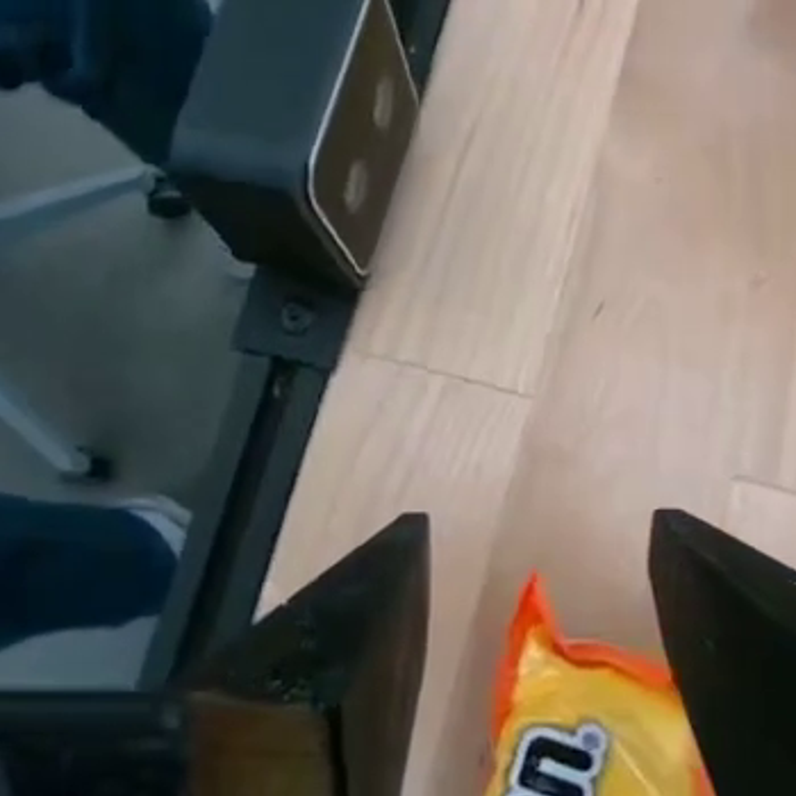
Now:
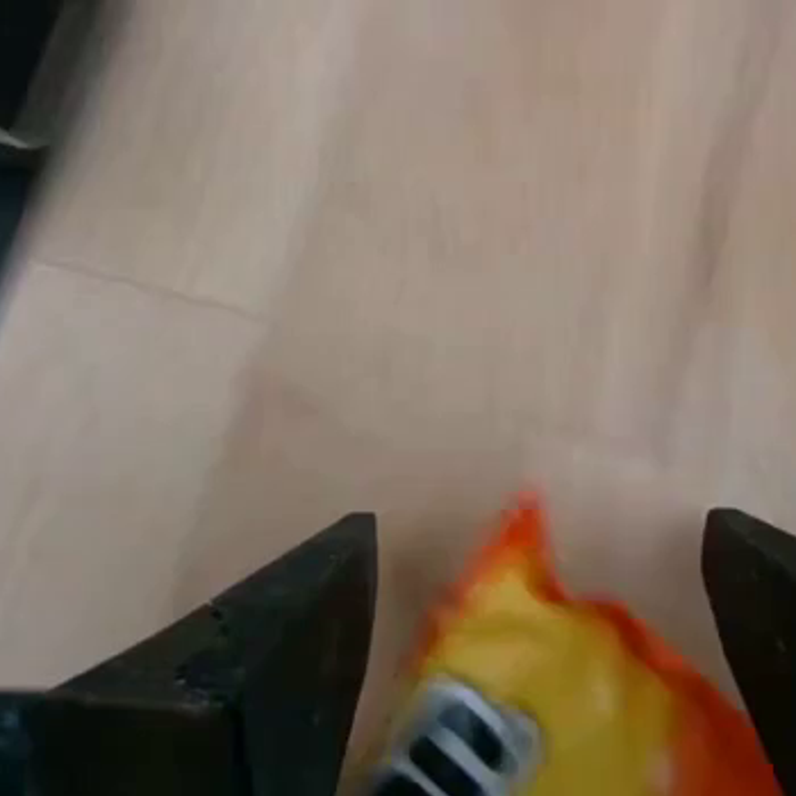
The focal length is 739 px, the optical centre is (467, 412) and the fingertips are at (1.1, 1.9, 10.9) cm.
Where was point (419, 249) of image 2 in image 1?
[644, 340]
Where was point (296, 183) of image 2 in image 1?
[554, 291]
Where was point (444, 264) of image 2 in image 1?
[663, 351]
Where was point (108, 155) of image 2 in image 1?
[413, 273]
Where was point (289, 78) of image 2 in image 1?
[549, 210]
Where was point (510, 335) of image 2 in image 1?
[714, 408]
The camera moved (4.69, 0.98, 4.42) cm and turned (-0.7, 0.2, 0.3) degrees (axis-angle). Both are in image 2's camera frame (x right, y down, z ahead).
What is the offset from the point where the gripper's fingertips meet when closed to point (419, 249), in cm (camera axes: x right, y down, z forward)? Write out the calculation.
In image 1: (644, 340)
Lens distortion: small
With the camera's turn undone = (644, 340) rotated by (0.7, -0.2, -0.3) degrees = (641, 330)
Disparity in x = 641 - 419 = 222 px
Pixels from centre = 641 - 467 = 174 px
Depth = (focal length · move right - pixels from centre · move ahead) / disparity = (739 · 4.69 - 174 · 4.42) / 222 = (3465.91 - 769.08) / 222 = 2696.83 / 222 = 12.1 cm
Right of the camera = (x - centre x) · depth / focal length = (419 - 467) · 12.1 / 739 = -0.8 cm
Down from the camera = (y - centre y) · depth / focal length = (249 - 412) · 12.1 / 739 = -2.7 cm
From the fingertips = (right, down, depth) - fingertips = (-0.8, -2.7, 12.1) - (1.1, 1.9, 10.9) = (-1.9, -4.6, 1.2) cm
Between the fingers? no
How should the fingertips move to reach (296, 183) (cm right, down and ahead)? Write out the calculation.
In image 1: (554, 291)
Lens distortion: small
With the camera's turn undone = (554, 291) rotated by (0.7, -0.2, -0.3) degrees = (551, 281)
Disparity in x = 551 - 296 = 255 px
Pixels from centre = 551 - 467 = 84 px
Depth = (focal length · move right - pixels from centre · move ahead) / disparity = (739 · 4.69 - 84 · 4.42) / 255 = (3465.91 - 371.28) / 255 = 3094.63 / 255 = 12.1 cm
Right of the camera = (x - centre x) · depth / focal length = (296 - 467) · 12.1 / 739 = -2.8 cm
Down from the camera = (y - centre y) · depth / focal length = (183 - 412) · 12.1 / 739 = -3.7 cm
From the fingertips = (right, down, depth) - fingertips = (-2.8, -3.7, 12.1) - (1.1, 1.9, 10.9) = (-3.9, -5.6, 1.2) cm
Between the fingers? no
